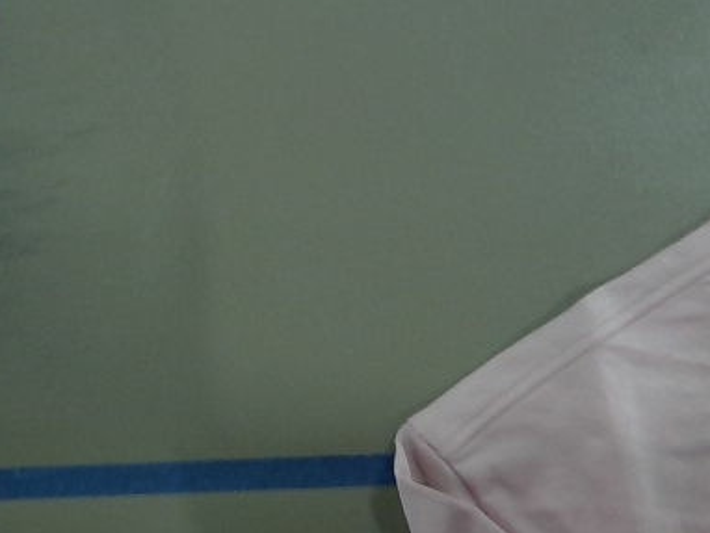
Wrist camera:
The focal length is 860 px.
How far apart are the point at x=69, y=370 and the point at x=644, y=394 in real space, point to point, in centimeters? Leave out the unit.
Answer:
18.9
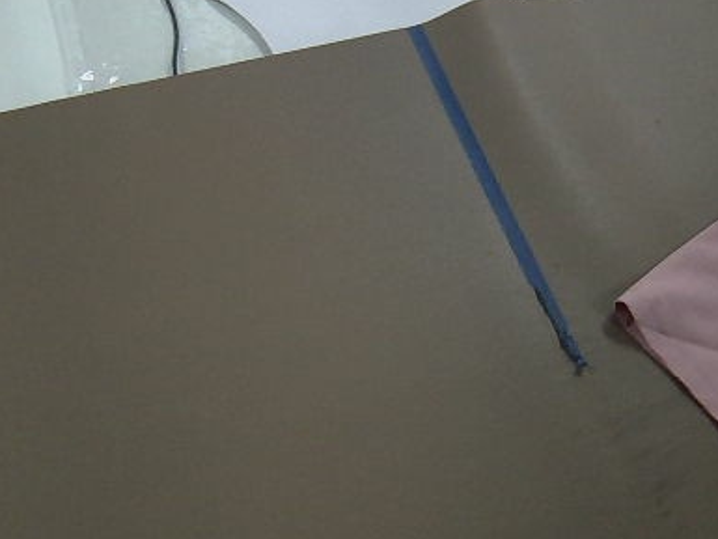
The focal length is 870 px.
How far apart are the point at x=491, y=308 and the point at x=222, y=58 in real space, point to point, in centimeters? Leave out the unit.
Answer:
33.0
